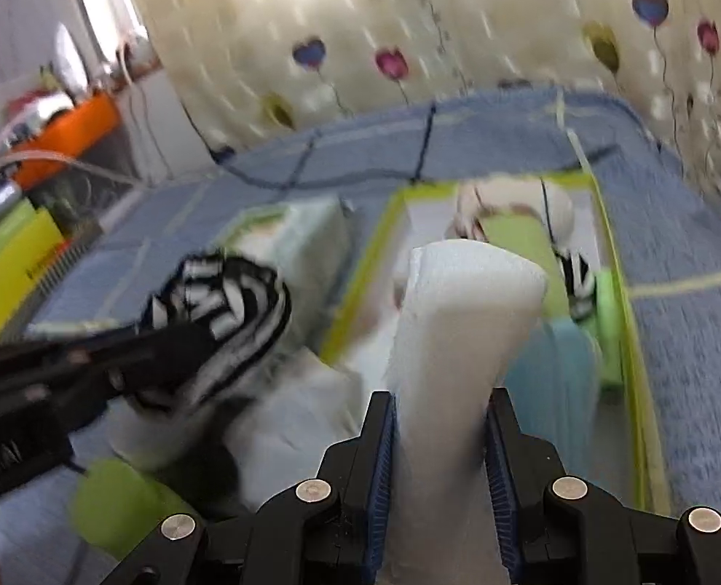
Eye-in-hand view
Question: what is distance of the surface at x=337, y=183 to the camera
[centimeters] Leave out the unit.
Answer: 47.8

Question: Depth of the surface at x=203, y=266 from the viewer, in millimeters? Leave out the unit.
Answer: 161

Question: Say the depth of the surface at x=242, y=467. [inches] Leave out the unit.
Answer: 6.8

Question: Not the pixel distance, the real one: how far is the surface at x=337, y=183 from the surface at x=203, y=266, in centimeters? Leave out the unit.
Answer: 33.6

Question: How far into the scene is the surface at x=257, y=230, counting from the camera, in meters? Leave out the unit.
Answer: 0.304

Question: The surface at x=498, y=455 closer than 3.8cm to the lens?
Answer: nope

